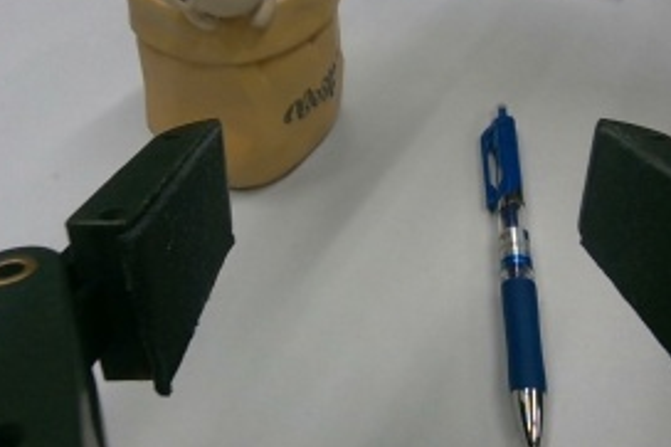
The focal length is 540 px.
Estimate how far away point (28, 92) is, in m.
0.258
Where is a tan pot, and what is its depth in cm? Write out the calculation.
Position in the image: (255, 77)
Opposite edges: (138, 55), (338, 49)
Size in pixels = sqrt((338 - 138)**2 + (55 - 49)**2) = 200 px
True size ~ 7.3 cm
Distance from the camera = focal length * true size / size in pixels = 540 * 7.3 / 200 = 19.7 cm
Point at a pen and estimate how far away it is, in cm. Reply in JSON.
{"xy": [502, 176], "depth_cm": 21.6}
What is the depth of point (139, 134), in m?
0.241
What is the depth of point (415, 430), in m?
0.160
